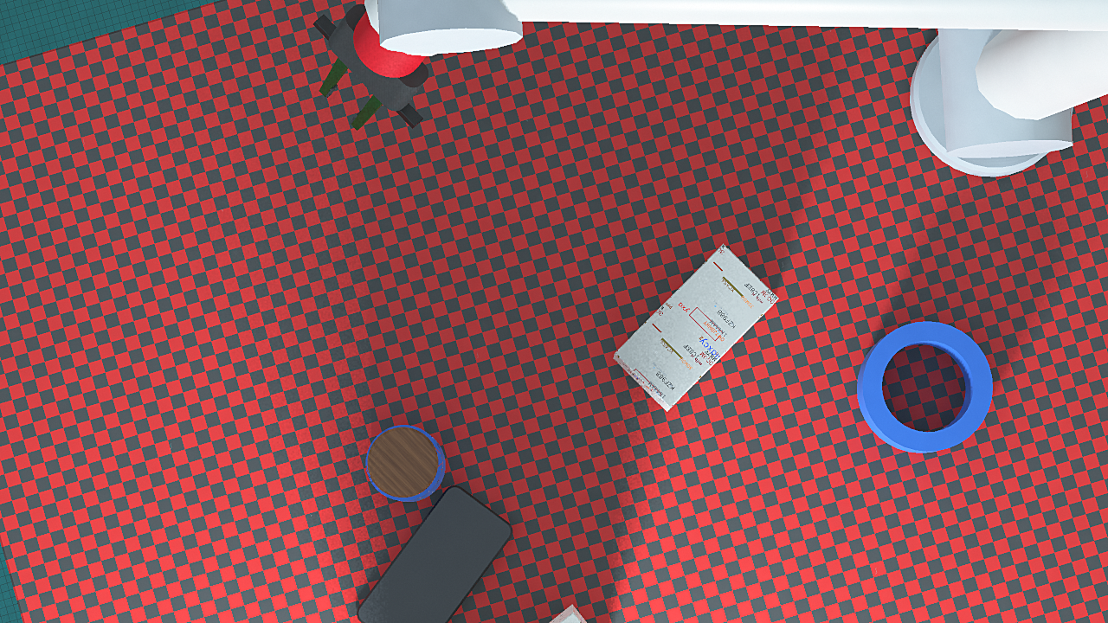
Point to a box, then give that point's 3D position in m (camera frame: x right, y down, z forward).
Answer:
(695, 327), at (0.116, 0.013, 2.442)

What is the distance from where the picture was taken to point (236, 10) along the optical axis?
253.9cm

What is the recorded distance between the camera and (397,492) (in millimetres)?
2403

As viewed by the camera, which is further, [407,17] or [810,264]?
[810,264]

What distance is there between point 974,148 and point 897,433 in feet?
0.806

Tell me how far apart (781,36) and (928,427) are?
0.356m

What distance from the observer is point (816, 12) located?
2068 mm

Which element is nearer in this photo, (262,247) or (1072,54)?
(1072,54)

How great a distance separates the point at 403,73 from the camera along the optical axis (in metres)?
2.261

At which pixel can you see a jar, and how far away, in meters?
(405, 463), 2.404 meters

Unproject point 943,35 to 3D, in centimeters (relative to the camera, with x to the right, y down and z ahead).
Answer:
(31.9, -22.6, 243.1)

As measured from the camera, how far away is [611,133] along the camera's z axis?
99.61 inches

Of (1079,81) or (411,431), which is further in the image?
(411,431)

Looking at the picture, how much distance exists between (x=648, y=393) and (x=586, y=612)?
0.629 feet

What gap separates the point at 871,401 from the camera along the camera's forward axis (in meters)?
2.464

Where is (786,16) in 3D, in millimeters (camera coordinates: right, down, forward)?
(163, -206, 2078)

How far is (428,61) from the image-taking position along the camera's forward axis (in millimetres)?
2535

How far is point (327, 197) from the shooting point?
252.7 cm

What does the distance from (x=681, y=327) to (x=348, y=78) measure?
14.32 inches
